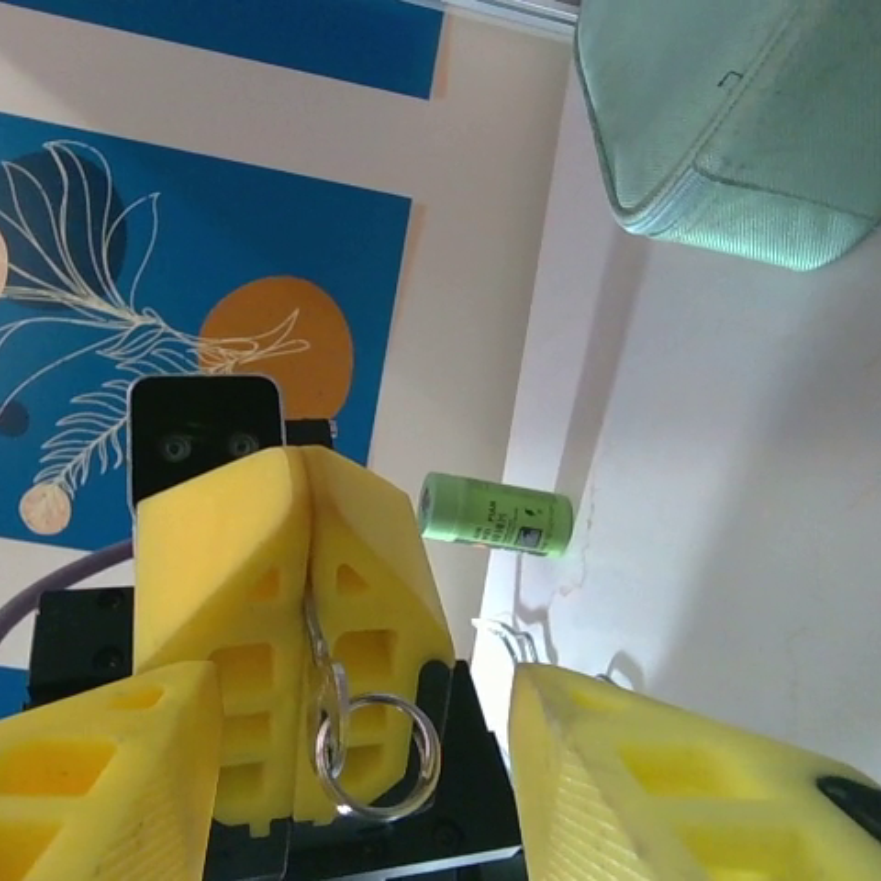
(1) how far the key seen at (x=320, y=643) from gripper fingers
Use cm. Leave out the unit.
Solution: 1.3
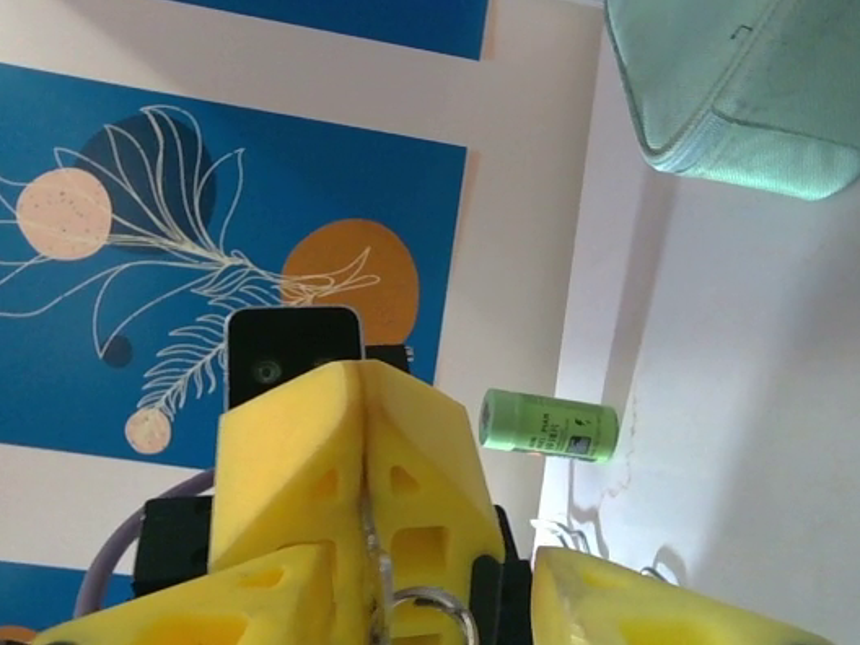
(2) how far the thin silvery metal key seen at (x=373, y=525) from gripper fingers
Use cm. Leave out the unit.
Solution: 1.3
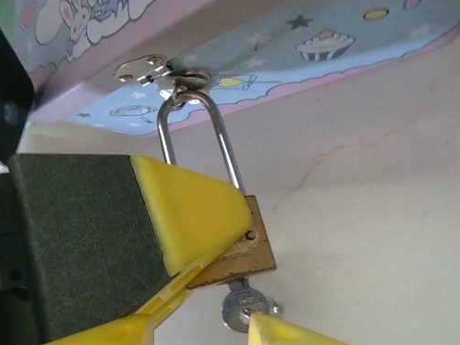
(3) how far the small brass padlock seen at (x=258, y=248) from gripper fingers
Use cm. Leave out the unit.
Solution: 3.3
